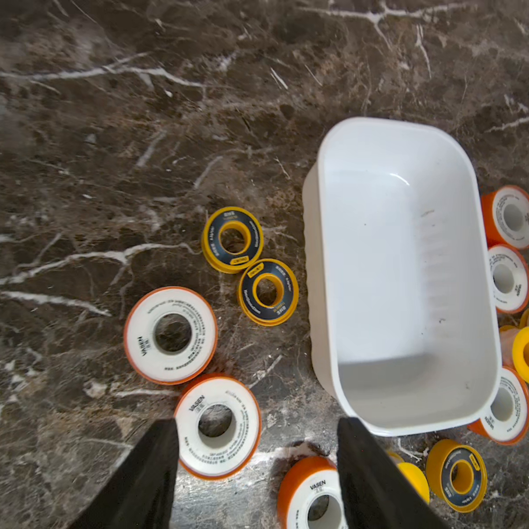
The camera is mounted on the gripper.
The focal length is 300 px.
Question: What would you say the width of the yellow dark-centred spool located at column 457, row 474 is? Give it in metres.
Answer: 0.063 metres

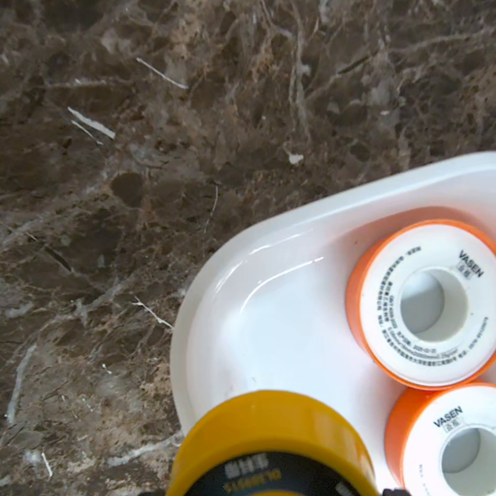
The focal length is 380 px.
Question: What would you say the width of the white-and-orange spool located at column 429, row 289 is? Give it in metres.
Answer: 0.072 metres

